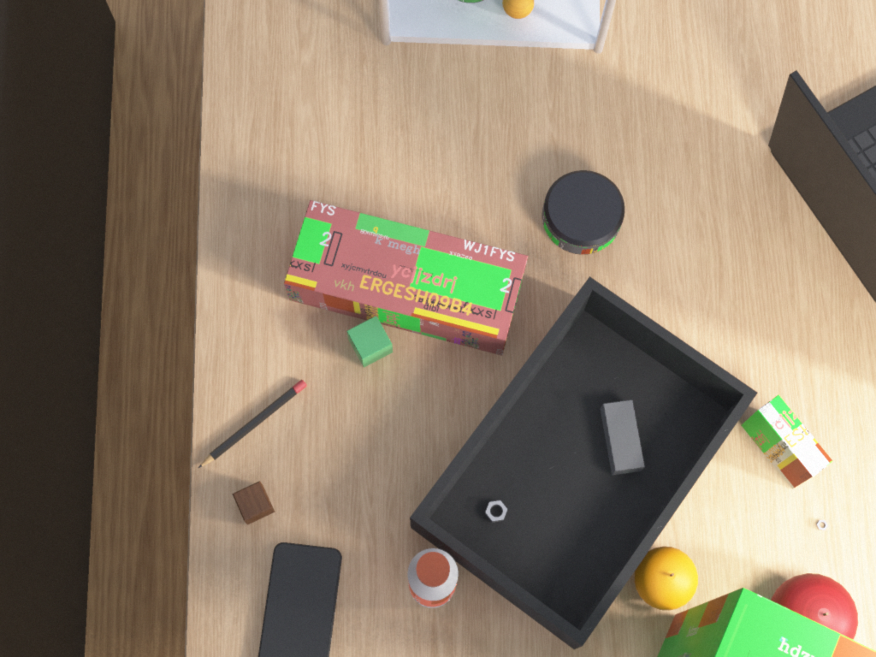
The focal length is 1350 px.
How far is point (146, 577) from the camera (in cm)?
198.2
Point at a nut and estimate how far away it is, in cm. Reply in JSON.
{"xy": [500, 506], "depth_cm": 135.1}
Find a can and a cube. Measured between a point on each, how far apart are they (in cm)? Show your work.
Can: at (583, 212), depth ≈ 141.5 cm
Cube: at (369, 341), depth ≈ 137.5 cm
Gap in the image plane ≈ 25.8 cm
Depth gap = 141.5 - 137.5 = 4.0 cm
Straight-line distance = sqrt(gap in the image plane^2 + depth gap^2) = sqrt(25.8^2 + 4.0^2) = 26.1 cm
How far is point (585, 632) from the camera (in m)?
1.26
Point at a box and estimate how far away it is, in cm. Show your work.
Pixel: (405, 277)
Edge pixels: (295, 248), (515, 305)
Size in the image = sqrt((515 - 295)^2 + (305 - 248)^2) = 227 px
Real size ≈ 23.0 cm
Depth = focal length * real size / size in the image = 1350 * 23.0 / 227 = 136.8 cm
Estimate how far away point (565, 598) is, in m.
1.34
